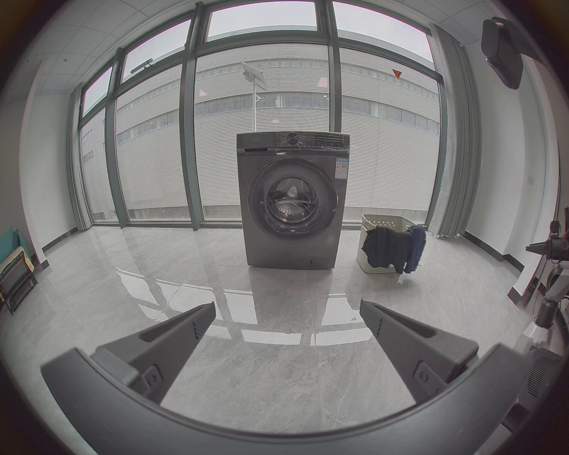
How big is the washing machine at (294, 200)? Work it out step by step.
Actual size ~ 58.1 cm
Opposite edges: (240, 200), (344, 200)
Size in the image = 344 - 240 = 104 px
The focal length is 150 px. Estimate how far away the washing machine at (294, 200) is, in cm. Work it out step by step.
Distance from the camera = focal length * actual size / size in the image = 150 * 58.1 / 104 = 83.8 cm
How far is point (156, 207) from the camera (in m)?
1.685
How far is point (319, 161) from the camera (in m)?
0.733
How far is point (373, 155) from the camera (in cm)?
138.9
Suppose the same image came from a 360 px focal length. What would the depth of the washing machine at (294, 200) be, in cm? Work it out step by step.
Distance from the camera = focal length * actual size / size in the image = 360 * 58.1 / 104 = 201.1 cm
